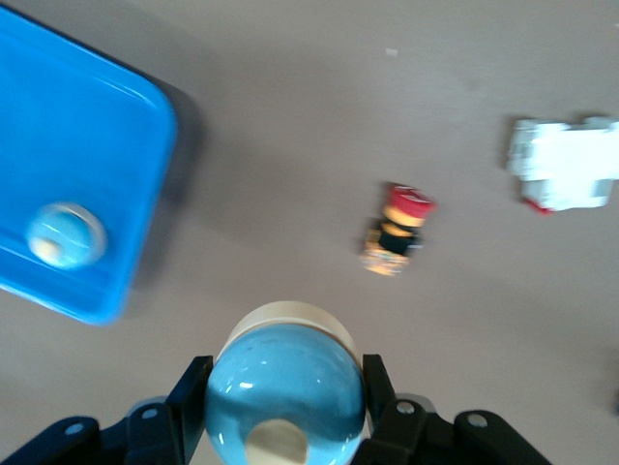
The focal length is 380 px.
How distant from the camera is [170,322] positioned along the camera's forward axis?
0.421m

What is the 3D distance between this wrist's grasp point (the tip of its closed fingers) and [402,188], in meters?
0.214

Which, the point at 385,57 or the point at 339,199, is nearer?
the point at 385,57

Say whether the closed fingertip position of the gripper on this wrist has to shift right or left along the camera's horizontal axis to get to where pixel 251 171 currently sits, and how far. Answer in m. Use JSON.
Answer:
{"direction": "left", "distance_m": 0.044}

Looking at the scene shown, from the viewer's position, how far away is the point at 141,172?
351 millimetres

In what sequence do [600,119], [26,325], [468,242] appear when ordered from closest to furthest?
[600,119], [468,242], [26,325]

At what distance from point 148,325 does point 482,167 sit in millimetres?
386

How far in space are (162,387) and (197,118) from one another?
33.0cm

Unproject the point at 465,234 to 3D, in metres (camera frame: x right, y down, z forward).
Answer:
(0.144, 0.001, 0.349)

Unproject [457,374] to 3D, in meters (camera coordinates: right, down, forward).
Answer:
(0.161, 0.155, 0.410)

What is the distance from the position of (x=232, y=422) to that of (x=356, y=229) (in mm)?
254

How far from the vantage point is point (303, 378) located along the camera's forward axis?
0.121 m

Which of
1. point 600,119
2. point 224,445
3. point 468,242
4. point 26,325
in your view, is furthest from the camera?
point 26,325

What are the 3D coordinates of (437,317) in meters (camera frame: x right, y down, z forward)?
(0.130, 0.086, 0.385)

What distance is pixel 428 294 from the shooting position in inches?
14.80

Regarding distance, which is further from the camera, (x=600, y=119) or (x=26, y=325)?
(x=26, y=325)

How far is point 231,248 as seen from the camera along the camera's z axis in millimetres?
377

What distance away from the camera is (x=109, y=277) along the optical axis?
400 mm

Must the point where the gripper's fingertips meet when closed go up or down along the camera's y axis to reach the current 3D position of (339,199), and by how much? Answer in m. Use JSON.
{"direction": "up", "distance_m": 0.092}

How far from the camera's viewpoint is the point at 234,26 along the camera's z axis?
299 millimetres

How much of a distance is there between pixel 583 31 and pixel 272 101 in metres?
0.244

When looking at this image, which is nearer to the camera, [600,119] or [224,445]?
[224,445]

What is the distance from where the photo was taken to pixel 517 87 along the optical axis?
0.972ft

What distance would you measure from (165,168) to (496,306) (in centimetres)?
35.1

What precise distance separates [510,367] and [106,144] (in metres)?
0.467

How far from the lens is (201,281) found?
396 millimetres

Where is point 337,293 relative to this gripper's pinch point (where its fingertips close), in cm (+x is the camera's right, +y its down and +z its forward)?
(3.7, 0.1, 22.2)
